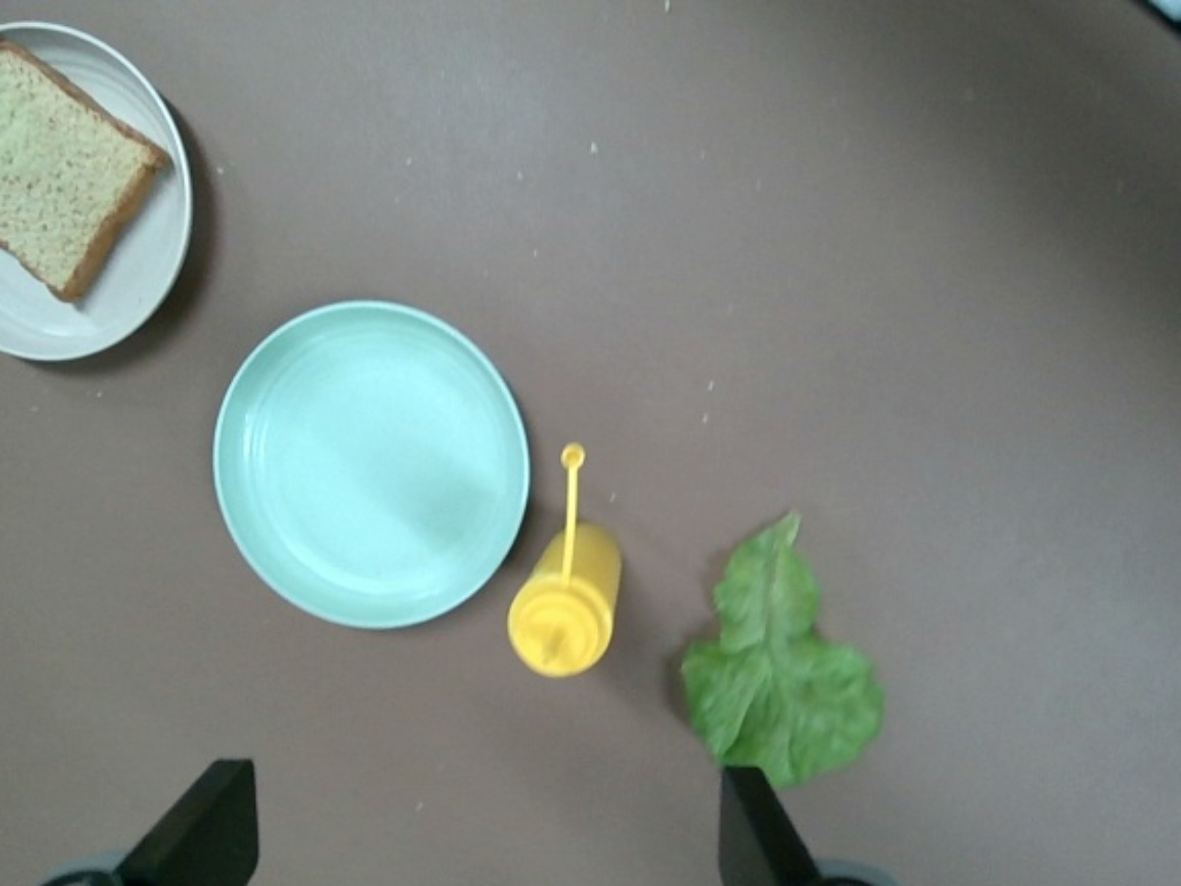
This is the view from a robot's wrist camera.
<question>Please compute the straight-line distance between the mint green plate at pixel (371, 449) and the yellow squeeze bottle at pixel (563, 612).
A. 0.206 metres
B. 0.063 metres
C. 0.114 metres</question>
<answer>A. 0.206 metres</answer>
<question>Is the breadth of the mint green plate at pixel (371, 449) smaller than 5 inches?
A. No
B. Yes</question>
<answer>A. No</answer>
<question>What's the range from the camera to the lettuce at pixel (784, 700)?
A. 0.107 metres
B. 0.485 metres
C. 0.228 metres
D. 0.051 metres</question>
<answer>B. 0.485 metres</answer>
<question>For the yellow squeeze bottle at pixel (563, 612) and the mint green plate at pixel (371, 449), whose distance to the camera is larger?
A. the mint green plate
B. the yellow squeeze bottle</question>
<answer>A. the mint green plate</answer>
